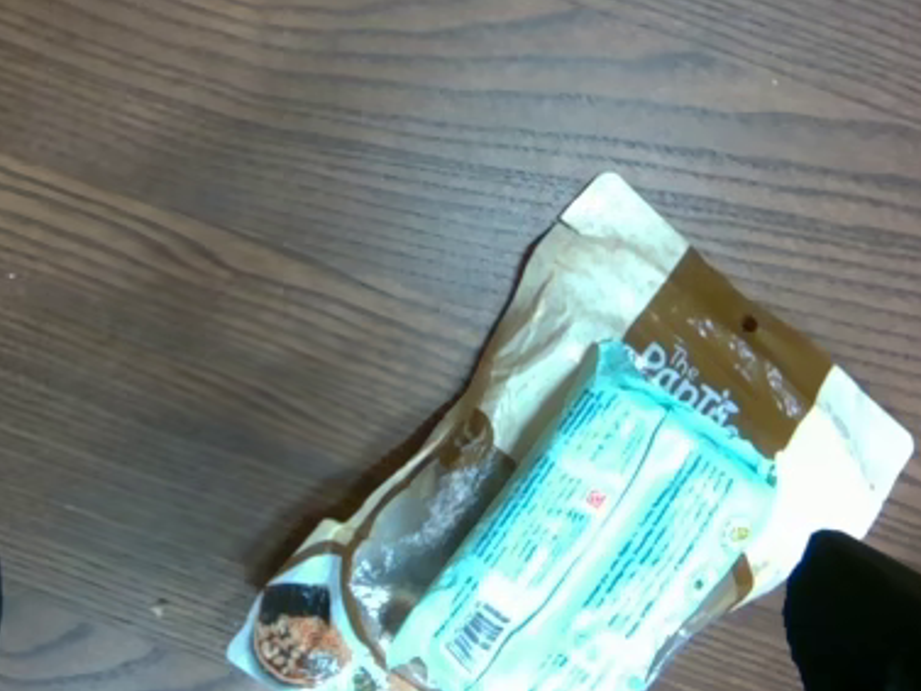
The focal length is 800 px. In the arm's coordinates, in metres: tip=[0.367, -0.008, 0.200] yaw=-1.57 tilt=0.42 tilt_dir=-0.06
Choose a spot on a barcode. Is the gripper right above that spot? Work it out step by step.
Barcode: pixel (477, 636)
Where the gripper would land: (346, 363)
Gap right in the picture: about 0.043 m
Gap up in the picture: about -0.082 m
Picture right, in the arm's axes = (cos(yaw), sin(yaw)) = (cos(-1.57), sin(-1.57)) = (0.001, -1.000)
Picture up, in the arm's axes = (-sin(yaw), cos(yaw)) = (1.000, 0.001)
Move = gap right * picture right + gap up * picture up = 0.043 * (0.001, -1.000) + (-0.082) * (1.000, 0.001) = (-0.082, -0.043) m
Target = tip + move = (0.367, -0.008) + (-0.082, -0.043) = (0.285, -0.051) m
Length of the move = sqrt((-0.082)^2 + (-0.043)^2) = 0.093 m
Lined up (within 0.02 m)? 0.093 >= 0.02, so no
